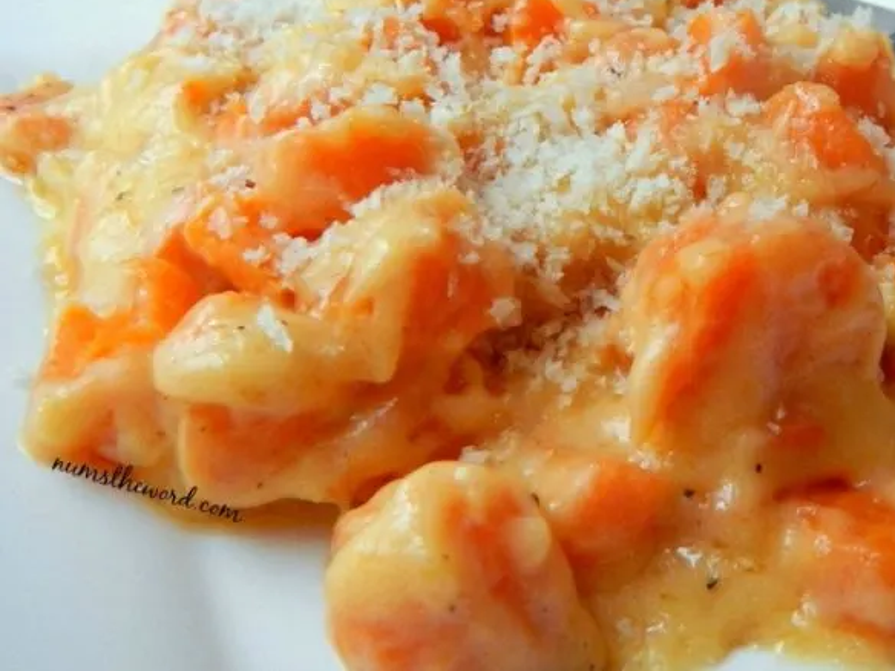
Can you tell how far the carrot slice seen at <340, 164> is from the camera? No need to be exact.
8 in
